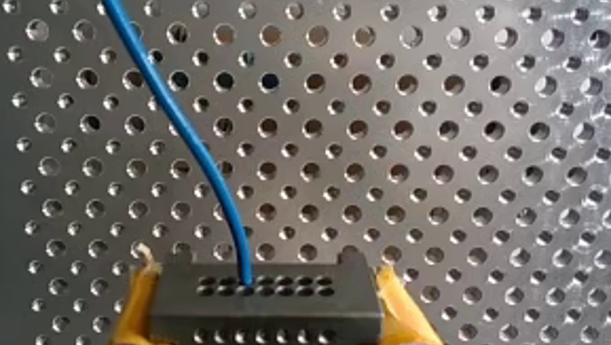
- Work out how far pixel (535,149) is from the camera's viewpoint. Answer in cm. No need to be exact. Just the number.
= 30
- Work out how far the black connector near (267,299) is from the camera's viewpoint. Answer in cm. No need to be exact. Just the number.
= 11
- Work out how far pixel (379,331) is from the camera's viewpoint. Answer in cm. No need to be exact. Just the number.
= 11
- Work out how far pixel (415,216) is from the camera's viewpoint. Answer in cm. No need to be exact. Just the number.
= 30
- Work out how far pixel (130,128) is from the camera's viewpoint. Answer in cm. No need to be exact. Just the number.
= 28
- Work out how far pixel (495,195) is from the camera's viewpoint. Answer in cm. No need to be exact. Just the number.
= 30
- is the camera less than 20 cm away from pixel (244,81)
(yes/no)
= no
- Calculate the distance from pixel (379,331) to pixel (394,164). Answer in cm. No need to be exact. Just the number.
= 19
